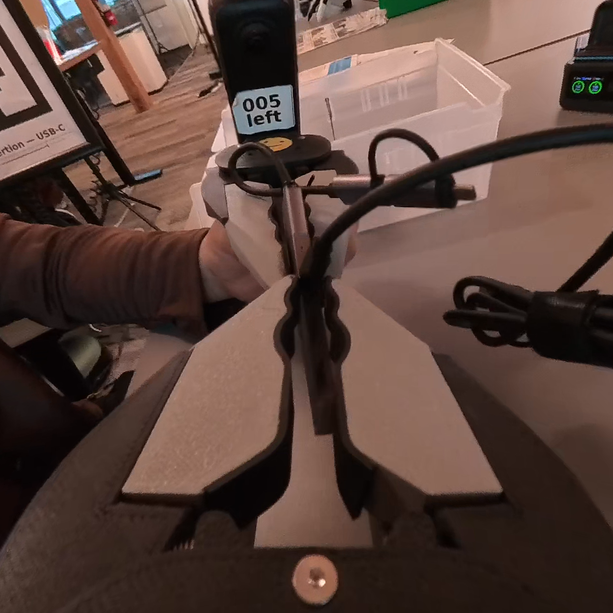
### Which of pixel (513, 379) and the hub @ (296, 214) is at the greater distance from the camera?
Pixel (513, 379).

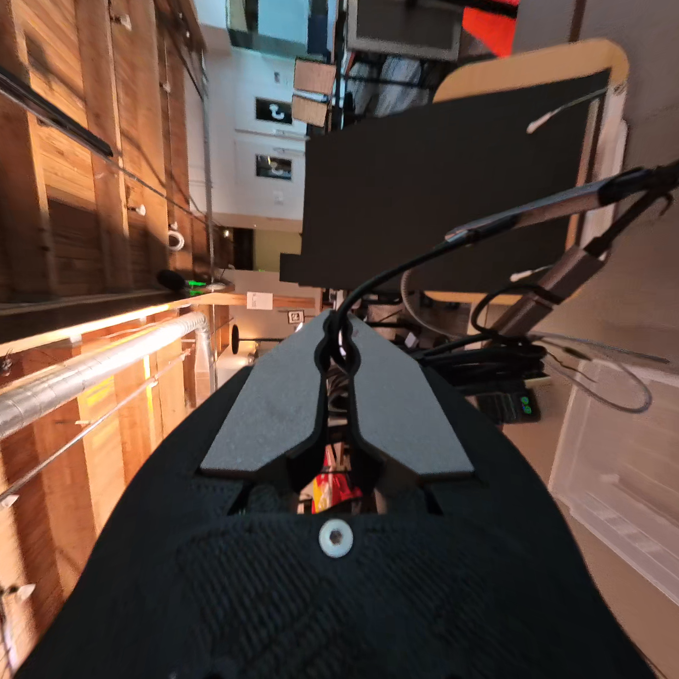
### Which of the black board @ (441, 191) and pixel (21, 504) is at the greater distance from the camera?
Pixel (21, 504).

